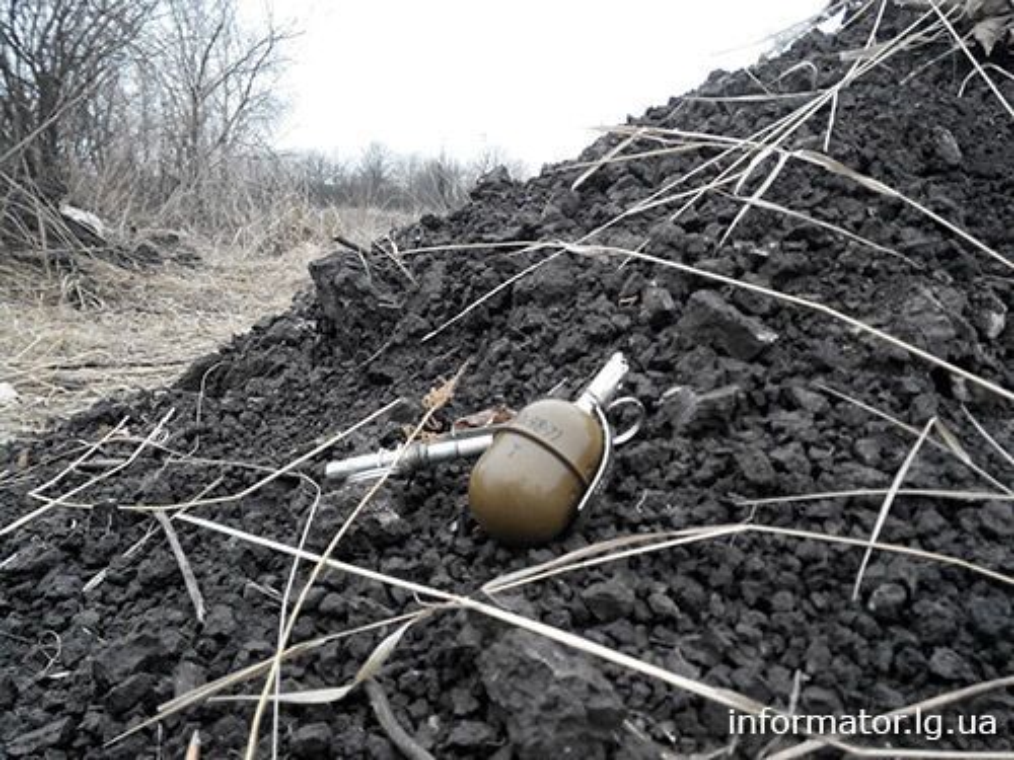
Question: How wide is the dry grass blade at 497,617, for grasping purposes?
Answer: Looks like 0.004 m.

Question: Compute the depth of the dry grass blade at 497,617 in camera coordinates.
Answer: 0.557 m, roughly.

